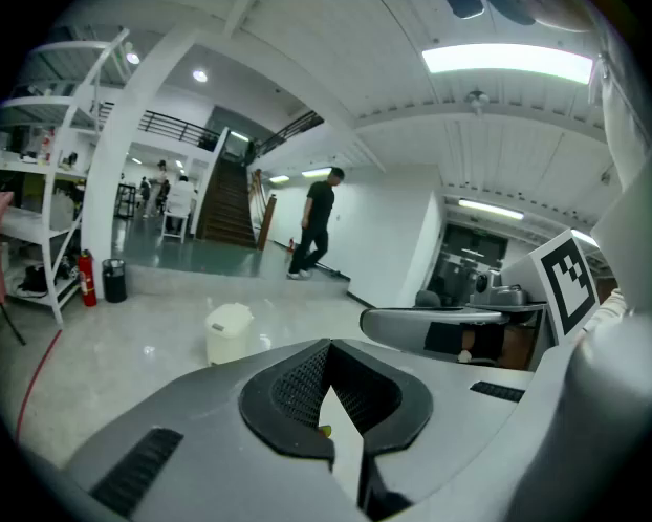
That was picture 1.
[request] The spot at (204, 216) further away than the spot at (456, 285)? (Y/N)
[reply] N.
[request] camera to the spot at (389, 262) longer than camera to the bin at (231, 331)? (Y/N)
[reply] Y.
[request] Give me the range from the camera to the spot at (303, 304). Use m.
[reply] Approximately 2.21m.
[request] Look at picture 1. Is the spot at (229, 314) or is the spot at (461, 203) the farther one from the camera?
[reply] The spot at (461, 203).
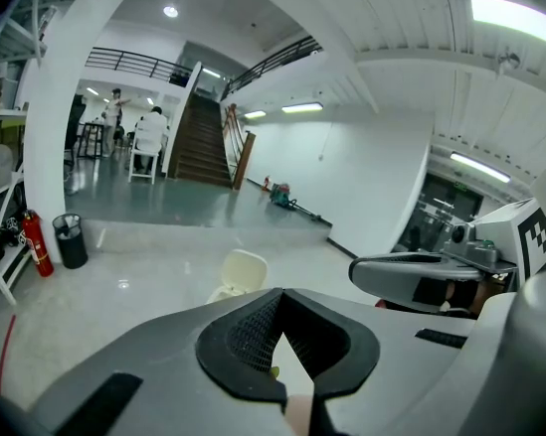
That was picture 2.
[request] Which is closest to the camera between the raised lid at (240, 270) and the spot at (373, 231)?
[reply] The raised lid at (240, 270).
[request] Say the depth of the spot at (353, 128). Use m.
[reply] Approximately 2.45m.
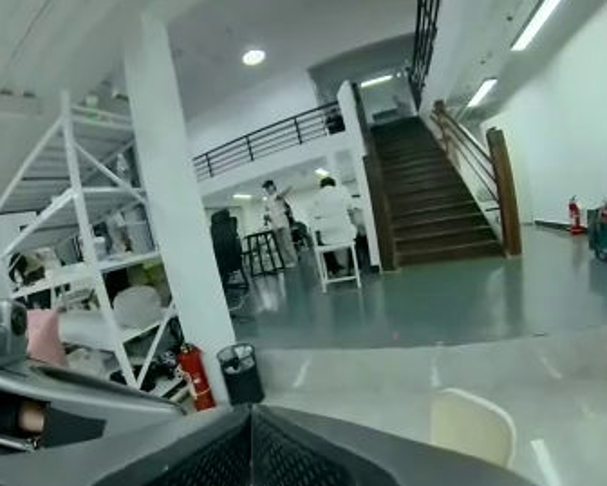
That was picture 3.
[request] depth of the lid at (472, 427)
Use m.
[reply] Approximately 0.42m.
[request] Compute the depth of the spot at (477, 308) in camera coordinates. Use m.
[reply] Approximately 1.55m.
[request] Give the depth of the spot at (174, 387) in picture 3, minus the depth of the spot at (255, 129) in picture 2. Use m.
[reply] -3.81m.
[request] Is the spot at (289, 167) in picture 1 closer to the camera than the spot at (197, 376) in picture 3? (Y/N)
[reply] N.
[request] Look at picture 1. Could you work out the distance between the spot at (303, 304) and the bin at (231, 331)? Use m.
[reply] Approximately 1.53m.
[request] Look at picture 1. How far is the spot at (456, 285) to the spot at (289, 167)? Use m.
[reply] Approximately 6.05m.
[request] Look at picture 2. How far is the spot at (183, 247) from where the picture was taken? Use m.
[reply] Approximately 1.27m.
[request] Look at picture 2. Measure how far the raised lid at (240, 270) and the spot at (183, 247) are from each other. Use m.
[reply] Approximately 0.95m.
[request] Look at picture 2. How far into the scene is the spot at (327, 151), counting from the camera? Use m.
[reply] Approximately 2.91m.
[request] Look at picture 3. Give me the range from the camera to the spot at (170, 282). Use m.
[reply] Approximately 1.47m.
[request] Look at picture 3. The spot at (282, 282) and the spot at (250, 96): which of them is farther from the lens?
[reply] The spot at (250, 96).
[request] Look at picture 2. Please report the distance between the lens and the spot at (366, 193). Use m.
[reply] Approximately 2.30m.
